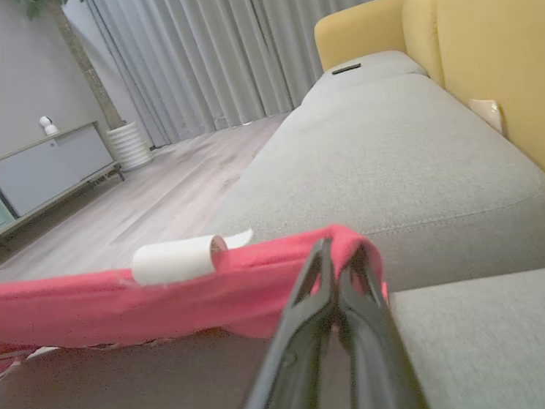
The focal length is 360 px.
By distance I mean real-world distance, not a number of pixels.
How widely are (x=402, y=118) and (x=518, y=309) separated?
1.962 feet

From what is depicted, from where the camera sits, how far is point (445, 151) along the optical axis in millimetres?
531

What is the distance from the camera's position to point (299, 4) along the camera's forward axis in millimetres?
3288

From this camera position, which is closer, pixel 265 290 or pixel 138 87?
pixel 265 290

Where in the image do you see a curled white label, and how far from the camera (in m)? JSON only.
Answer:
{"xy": [173, 260], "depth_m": 0.204}

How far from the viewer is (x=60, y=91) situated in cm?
326.0

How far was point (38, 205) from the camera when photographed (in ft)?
7.91

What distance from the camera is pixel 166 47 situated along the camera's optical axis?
375.1cm

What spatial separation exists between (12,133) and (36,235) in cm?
82.7

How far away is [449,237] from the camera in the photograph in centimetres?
41.0

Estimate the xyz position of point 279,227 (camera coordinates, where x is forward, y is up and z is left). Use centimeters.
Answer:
(51.7, -3.3, -1.1)

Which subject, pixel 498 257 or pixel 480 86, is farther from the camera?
pixel 480 86

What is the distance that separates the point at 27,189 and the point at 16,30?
4.713 feet

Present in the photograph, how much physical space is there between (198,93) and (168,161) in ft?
3.13

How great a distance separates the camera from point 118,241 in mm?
1829

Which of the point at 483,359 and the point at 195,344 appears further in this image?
the point at 195,344

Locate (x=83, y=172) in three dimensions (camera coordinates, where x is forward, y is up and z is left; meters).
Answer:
(2.792, 0.222, 1.319)

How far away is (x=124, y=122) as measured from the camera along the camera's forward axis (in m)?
3.57

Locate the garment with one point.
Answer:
[85, 309]
